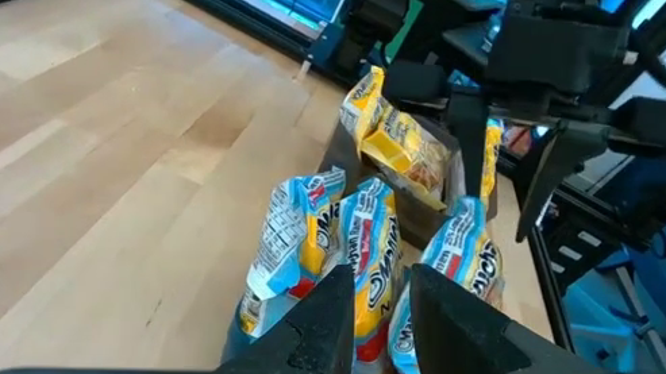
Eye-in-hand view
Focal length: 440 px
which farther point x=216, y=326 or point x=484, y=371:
point x=216, y=326
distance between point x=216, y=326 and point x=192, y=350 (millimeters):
26
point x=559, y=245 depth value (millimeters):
807
